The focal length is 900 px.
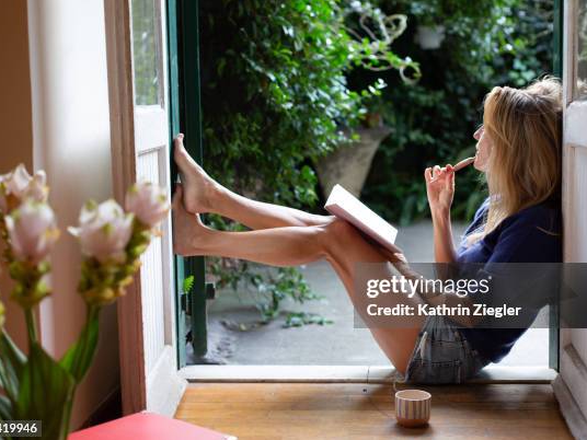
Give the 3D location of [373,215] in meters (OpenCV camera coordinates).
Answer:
(0.26, -0.02, 2.88)

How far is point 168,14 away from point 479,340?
1399 mm

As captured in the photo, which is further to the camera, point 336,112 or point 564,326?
point 336,112

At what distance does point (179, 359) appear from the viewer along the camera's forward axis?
9.77 feet

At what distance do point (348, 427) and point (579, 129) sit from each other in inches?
40.2

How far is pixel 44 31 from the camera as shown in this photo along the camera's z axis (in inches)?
81.7

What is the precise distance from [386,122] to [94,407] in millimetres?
4663

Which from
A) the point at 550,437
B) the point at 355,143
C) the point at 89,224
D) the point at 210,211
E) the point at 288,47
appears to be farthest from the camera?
the point at 355,143

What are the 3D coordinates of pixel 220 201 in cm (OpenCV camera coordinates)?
(-23, -6, 281)

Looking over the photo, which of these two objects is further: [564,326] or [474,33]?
[474,33]

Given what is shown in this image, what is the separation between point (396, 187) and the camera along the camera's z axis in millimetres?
6899

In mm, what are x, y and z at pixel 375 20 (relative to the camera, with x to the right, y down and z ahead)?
(519, -1271, 5693)

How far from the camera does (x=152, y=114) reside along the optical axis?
254 cm

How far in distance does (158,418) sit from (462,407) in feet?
3.31

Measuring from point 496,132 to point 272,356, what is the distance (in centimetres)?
191

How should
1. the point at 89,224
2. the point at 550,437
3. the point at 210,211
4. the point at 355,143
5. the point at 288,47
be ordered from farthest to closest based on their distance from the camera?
the point at 355,143 > the point at 288,47 > the point at 210,211 > the point at 550,437 > the point at 89,224

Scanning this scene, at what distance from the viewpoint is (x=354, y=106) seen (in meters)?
4.75

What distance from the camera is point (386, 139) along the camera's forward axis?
6.94 meters

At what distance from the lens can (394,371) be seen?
9.49ft

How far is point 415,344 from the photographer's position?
2.70 metres

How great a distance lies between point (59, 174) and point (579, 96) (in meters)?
1.41

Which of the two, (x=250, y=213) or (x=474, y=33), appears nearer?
(x=250, y=213)

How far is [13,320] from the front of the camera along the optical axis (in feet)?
6.70
